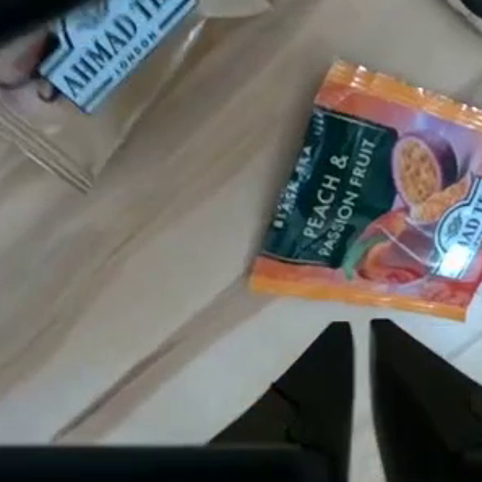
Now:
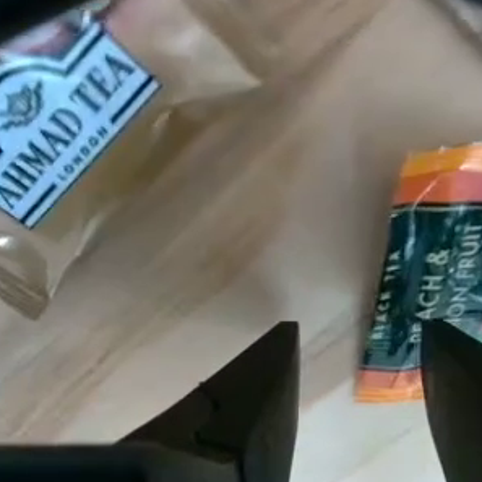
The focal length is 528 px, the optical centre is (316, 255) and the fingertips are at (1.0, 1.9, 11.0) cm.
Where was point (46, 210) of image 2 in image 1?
[101, 99]
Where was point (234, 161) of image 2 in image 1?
[246, 68]
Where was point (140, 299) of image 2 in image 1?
[162, 187]
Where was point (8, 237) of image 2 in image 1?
[69, 122]
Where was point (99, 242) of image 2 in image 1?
[135, 135]
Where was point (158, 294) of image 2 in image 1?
[176, 183]
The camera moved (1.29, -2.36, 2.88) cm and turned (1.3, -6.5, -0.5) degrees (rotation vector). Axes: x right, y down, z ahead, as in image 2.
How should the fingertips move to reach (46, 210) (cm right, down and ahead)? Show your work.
In image 1: (101, 99)
Lens distortion: small
With the camera's turn undone = (101, 99) rotated by (-1.3, 6.5, 0.5) degrees = (170, 116)
Disparity in x = 170 - 46 = 124 px
Pixels from centre = 170 - 316 = -146 px
Depth = (focal length * move right - pixels from centre * move ahead) / disparity = (528 * 1.29 - (-146) * 2.88) / 124 = (681.12 - (-420.48)) / 124 = 1101.6 / 124 = 8.9 cm
Right of the camera = (x - centre x) * depth / focal length = (46 - 316) * 8.9 / 528 = -4.6 cm
Down from the camera = (y - centre y) * depth / focal length = (210 - 255) * 8.9 / 528 = -0.8 cm
Offset = (right, down, depth) - fingertips = (-4.6, -0.8, 8.9) - (1.0, 1.9, 11.0) = (-5.6, -2.7, -2.1) cm
Between the fingers? no
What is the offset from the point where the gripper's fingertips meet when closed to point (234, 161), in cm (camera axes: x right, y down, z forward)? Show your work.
In image 1: (246, 68)
Lens distortion: small
With the camera's turn undone = (246, 68) rotated by (-1.3, 6.5, 0.5) degrees = (308, 83)
Disparity in y = 83 - 161 = -78 px
Pixels from centre = 83 - 255 = -172 px
Depth = (focal length * move down - pixels from centre * move ahead) / disparity = (528 * (-2.36) - (-172) * 2.88) / (-78) = (-1246.08 - (-495.36)) / (-78) = -750.72 / (-78) = 9.6 cm
Right of the camera = (x - centre x) * depth / focal length = (234 - 316) * 9.6 / 528 = -1.5 cm
Down from the camera = (y - centre y) * depth / focal length = (161 - 255) * 9.6 / 528 = -1.7 cm
Offset = (right, down, depth) - fingertips = (-1.5, -1.7, 9.6) - (1.0, 1.9, 11.0) = (-2.5, -3.6, -1.4) cm
Between the fingers? no
